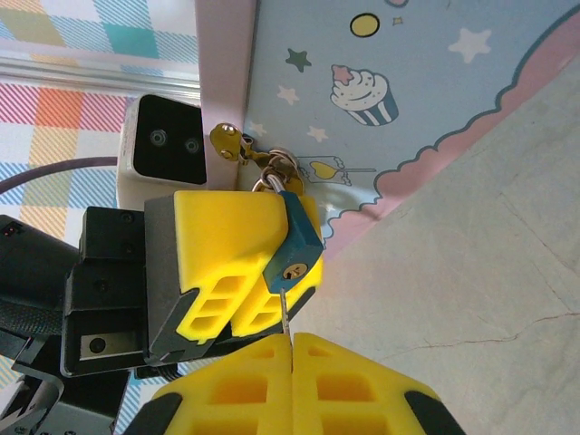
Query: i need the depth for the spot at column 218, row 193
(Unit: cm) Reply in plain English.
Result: From where the picture was taken, the spot at column 218, row 193 is about 11.5 centimeters away.
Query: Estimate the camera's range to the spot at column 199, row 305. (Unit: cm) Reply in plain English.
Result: The range from the camera to the spot at column 199, row 305 is 11.7 centimeters.
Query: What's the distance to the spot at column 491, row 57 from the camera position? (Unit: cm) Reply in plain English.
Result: From the viewpoint of this photo, the spot at column 491, row 57 is 6.8 centimeters away.
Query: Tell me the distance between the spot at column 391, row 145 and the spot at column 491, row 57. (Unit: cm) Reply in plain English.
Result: The direct distance between the spot at column 391, row 145 and the spot at column 491, row 57 works out to 3.1 centimeters.
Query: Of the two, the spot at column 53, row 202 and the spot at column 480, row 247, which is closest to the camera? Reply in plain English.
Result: For the spot at column 53, row 202 versus the spot at column 480, row 247, closer to the camera is the spot at column 480, row 247.
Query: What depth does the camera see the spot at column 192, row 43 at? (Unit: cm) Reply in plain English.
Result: From the viewpoint of this photo, the spot at column 192, row 43 is 68.5 centimeters away.
